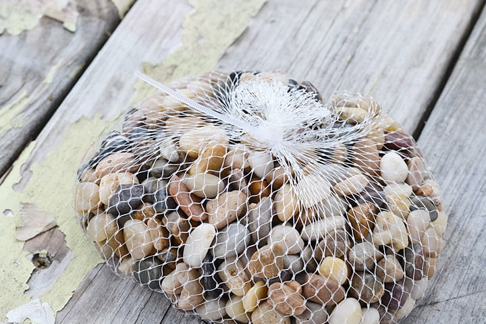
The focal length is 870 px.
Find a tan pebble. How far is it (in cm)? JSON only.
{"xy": [186, 200], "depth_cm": 39.4}
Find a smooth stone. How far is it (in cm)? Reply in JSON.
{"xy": [260, 221], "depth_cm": 38.8}
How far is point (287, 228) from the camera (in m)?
0.387
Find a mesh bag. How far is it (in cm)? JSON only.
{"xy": [266, 206], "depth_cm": 39.1}
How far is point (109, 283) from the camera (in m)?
0.430
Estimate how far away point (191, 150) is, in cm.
40.3
